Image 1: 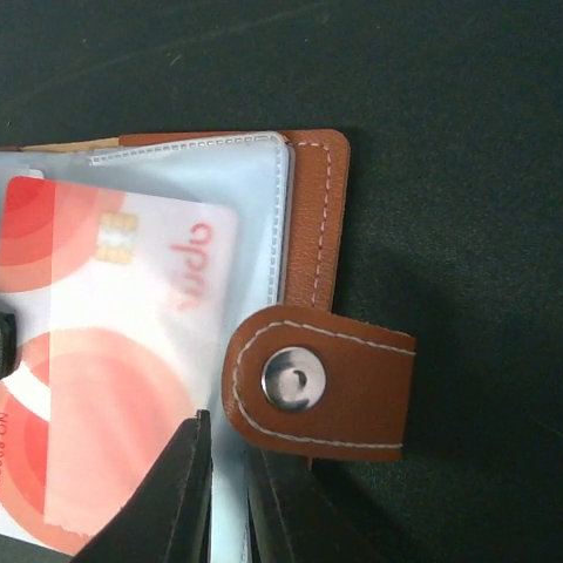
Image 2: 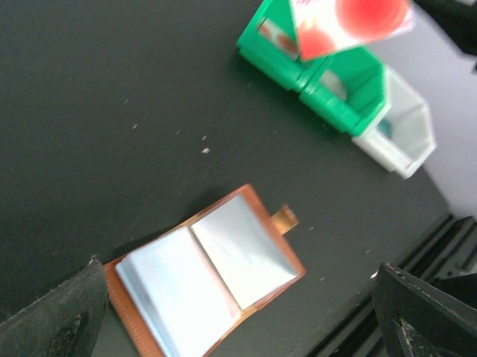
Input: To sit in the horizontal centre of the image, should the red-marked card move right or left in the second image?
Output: left
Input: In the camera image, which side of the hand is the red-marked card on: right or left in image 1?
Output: left
